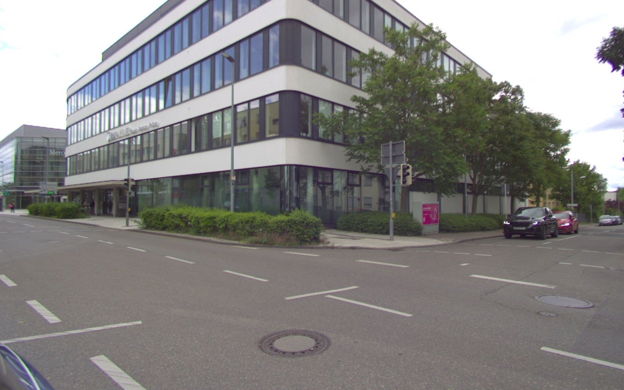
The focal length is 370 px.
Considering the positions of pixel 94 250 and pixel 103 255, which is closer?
pixel 103 255

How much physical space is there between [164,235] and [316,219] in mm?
8253

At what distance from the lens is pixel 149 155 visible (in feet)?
118

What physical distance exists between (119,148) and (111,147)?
273 centimetres

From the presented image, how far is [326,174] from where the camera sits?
76.6ft

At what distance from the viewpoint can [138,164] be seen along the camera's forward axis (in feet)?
104

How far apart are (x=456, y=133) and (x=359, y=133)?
4.78 metres

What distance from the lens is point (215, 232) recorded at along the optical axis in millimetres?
17103

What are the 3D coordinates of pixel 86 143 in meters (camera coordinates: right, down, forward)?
(-24.82, -5.53, 41.52)

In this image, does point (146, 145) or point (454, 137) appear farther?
point (146, 145)

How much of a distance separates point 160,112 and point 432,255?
81.3 feet

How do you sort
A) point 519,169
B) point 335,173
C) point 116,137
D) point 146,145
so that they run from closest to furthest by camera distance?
point 335,173 < point 519,169 < point 146,145 < point 116,137

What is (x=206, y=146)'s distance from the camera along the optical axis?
25165 millimetres

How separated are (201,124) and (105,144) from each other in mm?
17844

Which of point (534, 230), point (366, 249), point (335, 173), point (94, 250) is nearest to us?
point (94, 250)

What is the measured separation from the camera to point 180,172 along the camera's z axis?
86.8 ft

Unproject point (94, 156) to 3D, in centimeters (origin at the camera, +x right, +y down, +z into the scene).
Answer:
(-2288, -395, 3975)

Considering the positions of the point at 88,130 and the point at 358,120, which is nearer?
the point at 358,120

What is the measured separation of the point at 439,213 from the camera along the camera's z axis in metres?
19.9

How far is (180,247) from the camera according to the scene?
42.4 feet

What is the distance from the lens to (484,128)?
60.1 ft

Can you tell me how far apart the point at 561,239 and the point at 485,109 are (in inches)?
291

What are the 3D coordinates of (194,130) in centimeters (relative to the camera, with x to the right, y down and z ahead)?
(-818, -442, 2611)
